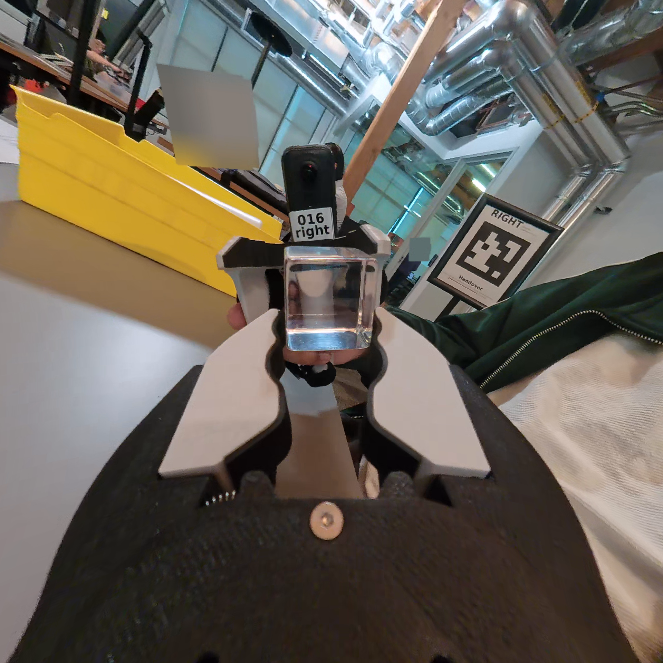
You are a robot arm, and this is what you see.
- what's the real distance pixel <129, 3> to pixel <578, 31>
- 562.8 centimeters
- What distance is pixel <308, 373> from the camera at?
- 24.5 centimeters
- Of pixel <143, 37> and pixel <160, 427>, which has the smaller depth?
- pixel <160, 427>
